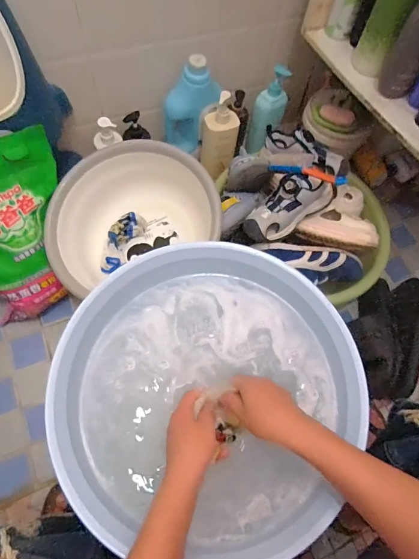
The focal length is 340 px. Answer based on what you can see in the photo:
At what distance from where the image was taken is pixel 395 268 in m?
0.906

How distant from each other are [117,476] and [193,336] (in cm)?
19.7

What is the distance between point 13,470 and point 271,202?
70.2 centimetres

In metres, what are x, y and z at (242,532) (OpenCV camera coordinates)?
(0.037, 0.284, 0.378)

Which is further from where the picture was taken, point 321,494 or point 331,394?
point 331,394

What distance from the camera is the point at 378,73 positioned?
682 millimetres

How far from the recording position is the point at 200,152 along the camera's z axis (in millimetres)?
897

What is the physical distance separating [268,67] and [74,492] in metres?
1.025

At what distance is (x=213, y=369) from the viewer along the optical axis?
468 millimetres

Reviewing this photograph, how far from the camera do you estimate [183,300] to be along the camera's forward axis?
1.702 ft

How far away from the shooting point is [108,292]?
46.6 centimetres

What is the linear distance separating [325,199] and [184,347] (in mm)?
415

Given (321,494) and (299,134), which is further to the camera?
(299,134)

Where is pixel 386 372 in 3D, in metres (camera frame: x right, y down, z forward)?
(0.371, 0.195, 0.706)

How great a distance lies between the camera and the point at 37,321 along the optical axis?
75.6 cm

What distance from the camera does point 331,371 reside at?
0.474 m

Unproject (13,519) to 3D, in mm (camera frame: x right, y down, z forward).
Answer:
(-345, 422, 593)

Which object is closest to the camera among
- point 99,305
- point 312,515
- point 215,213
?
point 312,515

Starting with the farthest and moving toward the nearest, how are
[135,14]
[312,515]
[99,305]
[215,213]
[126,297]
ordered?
1. [135,14]
2. [215,213]
3. [126,297]
4. [99,305]
5. [312,515]

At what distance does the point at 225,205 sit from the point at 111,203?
0.866 feet

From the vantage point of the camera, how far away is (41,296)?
27.28 inches

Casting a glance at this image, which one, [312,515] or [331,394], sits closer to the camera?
[312,515]

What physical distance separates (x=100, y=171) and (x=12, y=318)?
1.200ft
